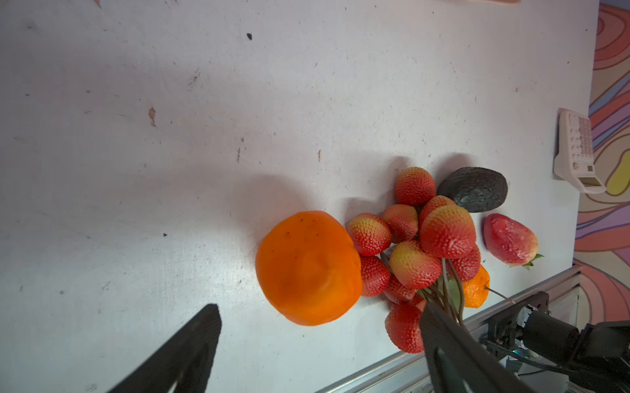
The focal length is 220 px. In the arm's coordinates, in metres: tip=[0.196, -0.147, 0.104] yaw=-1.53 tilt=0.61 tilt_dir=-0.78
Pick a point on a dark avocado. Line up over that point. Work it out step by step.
Dark avocado: at (475, 187)
Spot straight below the gripper: (283, 281)
Error right in the image ≈ 0.224 m
Error up in the image ≈ 0.047 m
Image right, in the arm's axes = (cos(yaw), sin(yaw)) = (cos(-1.53), sin(-1.53)) = (0.041, -0.999)
Image up, in the arm's axes = (-sin(yaw), cos(yaw)) = (0.999, 0.041)
Move = error right · image right + error up · image up = 0.224 · (0.041, -0.999) + 0.047 · (0.999, 0.041) = (0.056, -0.222) m
Goal = tip + move = (0.196, -0.147) + (0.056, -0.222) = (0.252, -0.369) m
Distance to move = √(0.056² + (-0.222)²) = 0.229 m
Lined up before moving (within 0.02 m)? 0.229 ≥ 0.02, so no
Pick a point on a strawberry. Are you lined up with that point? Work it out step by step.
Strawberry: at (368, 230)
Spot straight below the gripper: (283, 281)
Error right in the image ≈ 0.085 m
Error up in the image ≈ 0.016 m
Image right, in the arm's axes = (cos(yaw), sin(yaw)) = (cos(-1.53), sin(-1.53)) = (0.041, -0.999)
Image up, in the arm's axes = (-sin(yaw), cos(yaw)) = (0.999, 0.041)
Move = error right · image right + error up · image up = 0.085 · (0.041, -0.999) + 0.016 · (0.999, 0.041) = (0.019, -0.084) m
Goal = tip + move = (0.196, -0.147) + (0.019, -0.084) = (0.215, -0.231) m
Distance to move = √(0.019² + (-0.084)²) = 0.086 m
Lined up (within 0.02 m)? 0.086 ≥ 0.02, so no
